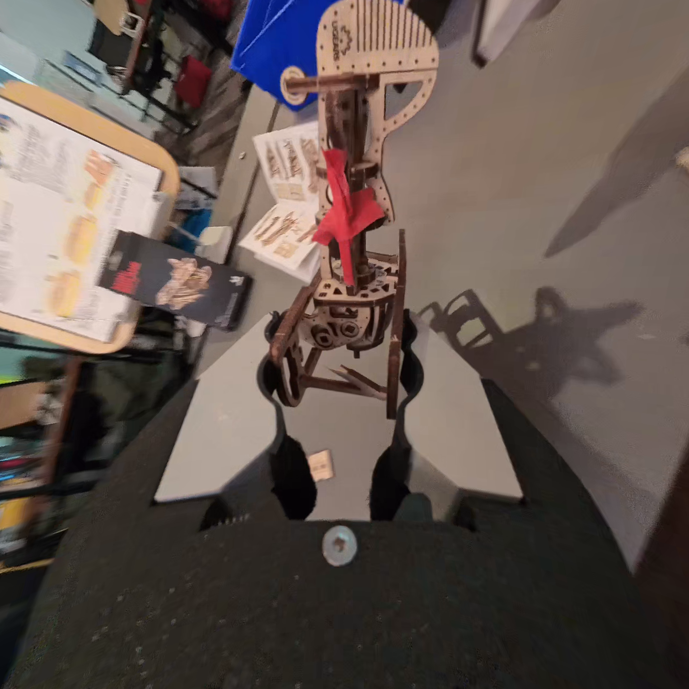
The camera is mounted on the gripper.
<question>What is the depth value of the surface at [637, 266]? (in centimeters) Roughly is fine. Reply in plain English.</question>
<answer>In camera coordinates, the surface at [637, 266] has a depth of 16 centimeters.</answer>
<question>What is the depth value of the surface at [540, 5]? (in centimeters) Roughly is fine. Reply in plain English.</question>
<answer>In camera coordinates, the surface at [540, 5] has a depth of 12 centimeters.</answer>
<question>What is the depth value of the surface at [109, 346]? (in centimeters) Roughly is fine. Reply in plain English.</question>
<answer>In camera coordinates, the surface at [109, 346] has a depth of 47 centimeters.</answer>
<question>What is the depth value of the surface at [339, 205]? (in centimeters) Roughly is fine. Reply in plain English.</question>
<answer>In camera coordinates, the surface at [339, 205] has a depth of 10 centimeters.</answer>
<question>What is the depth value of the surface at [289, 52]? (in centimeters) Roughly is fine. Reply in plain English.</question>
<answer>In camera coordinates, the surface at [289, 52] has a depth of 36 centimeters.</answer>
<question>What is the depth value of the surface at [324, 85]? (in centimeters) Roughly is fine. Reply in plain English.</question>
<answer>In camera coordinates, the surface at [324, 85] has a depth of 9 centimeters.</answer>
